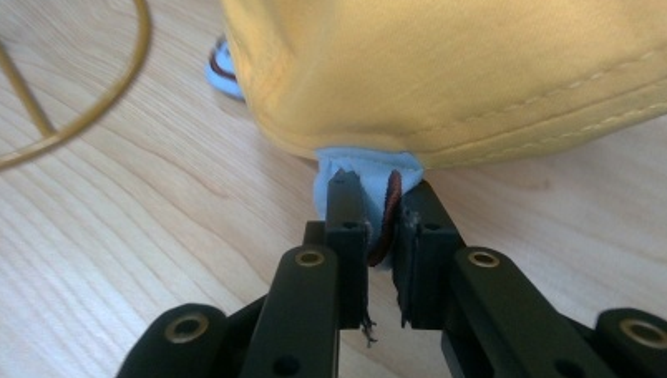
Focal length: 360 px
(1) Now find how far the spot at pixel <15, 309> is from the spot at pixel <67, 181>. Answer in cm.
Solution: 5.7 centimeters
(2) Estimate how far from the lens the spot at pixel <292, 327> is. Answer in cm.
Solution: 5.5 centimeters
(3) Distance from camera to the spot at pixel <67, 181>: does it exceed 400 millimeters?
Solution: no
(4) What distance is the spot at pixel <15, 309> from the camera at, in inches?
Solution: 5.7 inches
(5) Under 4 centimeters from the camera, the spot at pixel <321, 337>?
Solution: no
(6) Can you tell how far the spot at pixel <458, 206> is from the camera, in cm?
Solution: 16.6 centimeters
